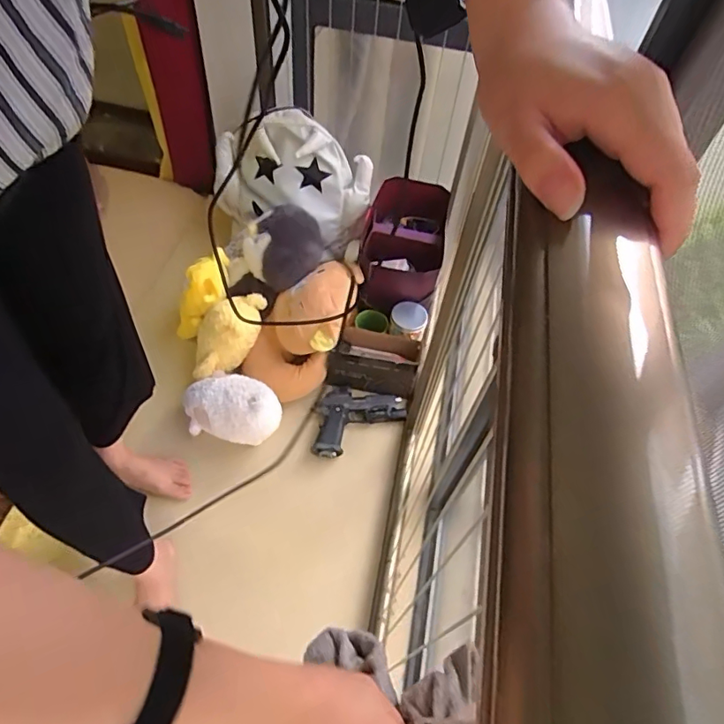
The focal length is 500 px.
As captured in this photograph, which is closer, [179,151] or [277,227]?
[277,227]

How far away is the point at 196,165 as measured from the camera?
1.525m

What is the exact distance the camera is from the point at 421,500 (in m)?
1.072

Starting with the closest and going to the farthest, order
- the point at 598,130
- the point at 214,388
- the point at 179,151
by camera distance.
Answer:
the point at 598,130, the point at 214,388, the point at 179,151

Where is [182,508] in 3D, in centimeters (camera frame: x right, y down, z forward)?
(-35.2, 28.6, 98.6)

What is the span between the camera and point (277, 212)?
1.125 m

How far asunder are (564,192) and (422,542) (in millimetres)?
936

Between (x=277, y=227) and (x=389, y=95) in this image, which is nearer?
(x=277, y=227)

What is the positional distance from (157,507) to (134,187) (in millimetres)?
1223

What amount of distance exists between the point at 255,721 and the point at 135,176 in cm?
180.5

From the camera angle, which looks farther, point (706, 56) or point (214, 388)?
point (214, 388)

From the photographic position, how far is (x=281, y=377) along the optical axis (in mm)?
1159

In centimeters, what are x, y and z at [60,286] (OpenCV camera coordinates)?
(-40.0, -10.0, 66.8)

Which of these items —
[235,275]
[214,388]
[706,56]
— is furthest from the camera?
[235,275]

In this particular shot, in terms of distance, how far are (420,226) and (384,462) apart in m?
0.682

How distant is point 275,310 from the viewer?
1146 millimetres

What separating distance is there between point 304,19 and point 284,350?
73.8cm

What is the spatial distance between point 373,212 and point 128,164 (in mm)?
1043

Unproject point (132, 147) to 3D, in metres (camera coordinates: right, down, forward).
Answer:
(-0.849, -0.794, 1.867)

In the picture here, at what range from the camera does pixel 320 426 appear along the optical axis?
1.141 m

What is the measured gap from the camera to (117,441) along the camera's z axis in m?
0.985

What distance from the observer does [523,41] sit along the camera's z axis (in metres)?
0.226

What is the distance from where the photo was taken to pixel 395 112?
5.848 feet
